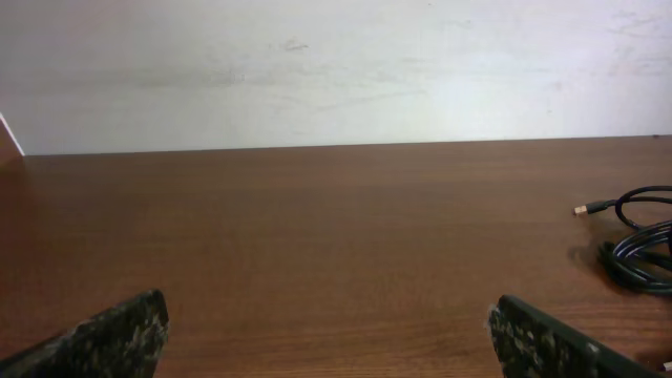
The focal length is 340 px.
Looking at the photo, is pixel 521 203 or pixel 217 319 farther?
pixel 521 203

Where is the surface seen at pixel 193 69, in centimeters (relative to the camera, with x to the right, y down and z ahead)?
(-23.4, -19.7, 55.5)

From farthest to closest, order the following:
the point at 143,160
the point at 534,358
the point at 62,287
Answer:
the point at 143,160
the point at 62,287
the point at 534,358

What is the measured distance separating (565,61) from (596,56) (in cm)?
5.1

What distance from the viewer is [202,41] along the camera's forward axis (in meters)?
0.535

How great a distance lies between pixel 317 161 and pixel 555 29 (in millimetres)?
439

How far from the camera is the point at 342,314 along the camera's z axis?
0.302 m

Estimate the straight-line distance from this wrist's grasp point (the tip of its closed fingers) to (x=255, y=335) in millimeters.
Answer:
220

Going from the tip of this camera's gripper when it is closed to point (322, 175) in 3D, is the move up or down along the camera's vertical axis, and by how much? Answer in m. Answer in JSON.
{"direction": "up", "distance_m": 0.055}

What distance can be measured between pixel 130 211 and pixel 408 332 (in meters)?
0.383

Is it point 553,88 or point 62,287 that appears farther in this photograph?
point 553,88

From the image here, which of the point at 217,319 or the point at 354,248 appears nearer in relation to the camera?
the point at 217,319

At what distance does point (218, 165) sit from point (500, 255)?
437 millimetres

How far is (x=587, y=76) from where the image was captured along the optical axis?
580 millimetres

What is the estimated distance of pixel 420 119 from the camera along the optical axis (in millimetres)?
610

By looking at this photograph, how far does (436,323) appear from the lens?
292mm

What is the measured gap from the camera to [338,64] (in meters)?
0.559

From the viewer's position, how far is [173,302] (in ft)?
1.039

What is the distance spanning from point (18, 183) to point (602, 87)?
976 millimetres

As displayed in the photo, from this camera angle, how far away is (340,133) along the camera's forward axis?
2.036ft

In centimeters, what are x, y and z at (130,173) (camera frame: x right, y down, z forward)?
(-33.2, -2.6, 54.5)

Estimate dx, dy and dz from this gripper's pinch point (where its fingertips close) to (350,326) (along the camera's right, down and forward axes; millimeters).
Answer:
(12, 83, 196)

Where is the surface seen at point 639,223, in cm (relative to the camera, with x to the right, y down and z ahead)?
(36.5, 4.0, 40.6)

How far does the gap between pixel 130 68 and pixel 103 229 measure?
284 mm

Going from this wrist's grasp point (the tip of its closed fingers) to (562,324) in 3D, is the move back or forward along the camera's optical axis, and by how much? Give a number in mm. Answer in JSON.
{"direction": "back", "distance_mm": 20}

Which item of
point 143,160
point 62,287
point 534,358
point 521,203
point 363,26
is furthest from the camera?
point 143,160

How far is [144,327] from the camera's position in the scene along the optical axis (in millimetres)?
82
